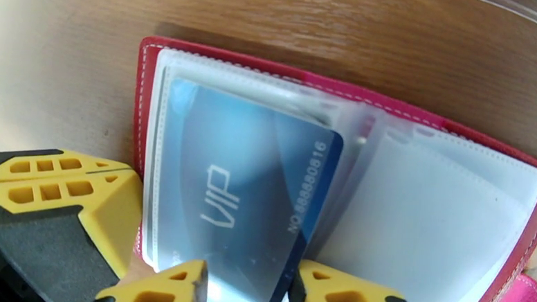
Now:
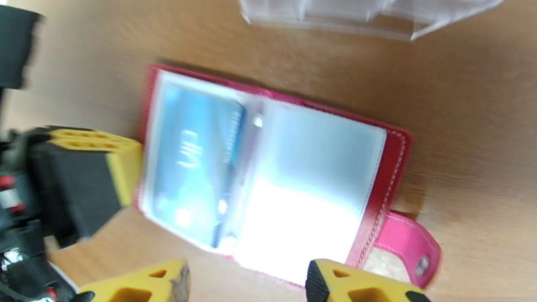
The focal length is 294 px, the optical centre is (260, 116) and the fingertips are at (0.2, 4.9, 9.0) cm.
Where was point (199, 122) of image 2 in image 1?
[239, 153]
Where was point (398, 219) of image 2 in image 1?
[521, 279]
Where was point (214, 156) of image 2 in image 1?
[267, 217]
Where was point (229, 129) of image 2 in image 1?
[302, 175]
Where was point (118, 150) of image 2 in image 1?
[95, 199]
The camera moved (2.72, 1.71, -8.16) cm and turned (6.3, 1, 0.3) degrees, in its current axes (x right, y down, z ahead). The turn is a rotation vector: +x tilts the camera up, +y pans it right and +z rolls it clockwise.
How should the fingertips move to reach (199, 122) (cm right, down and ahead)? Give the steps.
In image 1: (239, 153)
Lens distortion: small
With the camera's turn undone = (239, 153) rotated by (-6.3, -1, -0.3) degrees = (234, 187)
Shift in y = 187 - 122 = 65 px
Pixels from centre = 187 - 116 = 71 px
Depth = (focal length × move down - pixels from centre × move ahead) / shift = (294 × 1.71 - 71 × (-8.16)) / 65 = (502.74 - (-579.36)) / 65 = 1082.1 / 65 = 16.6 cm
Right of the camera = (x - centre x) × depth / focal length = (199 - 260) × 16.6 / 294 = -3.4 cm
Down from the camera = (y - centre y) × depth / focal length = (122 - 116) × 16.6 / 294 = 0.3 cm
From the fingertips = (right, down, depth) - fingertips = (-3.4, 0.3, 16.6) - (0.2, 4.9, 9.0) = (-3.6, -4.6, 7.6) cm
Between the fingers? no
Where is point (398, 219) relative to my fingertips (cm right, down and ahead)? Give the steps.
In image 1: (521, 279)
Lens distortion: too large to triangulate
Depth ≈ 13.2 cm
Right of the camera ≈ 7.2 cm
Down from the camera ≈ 5.4 cm
From the fingertips = (right, down, depth) - fingertips = (7.2, 5.4, 13.2) - (0.2, 4.9, 9.0) = (7.0, 0.5, 4.2) cm
Between the fingers? no
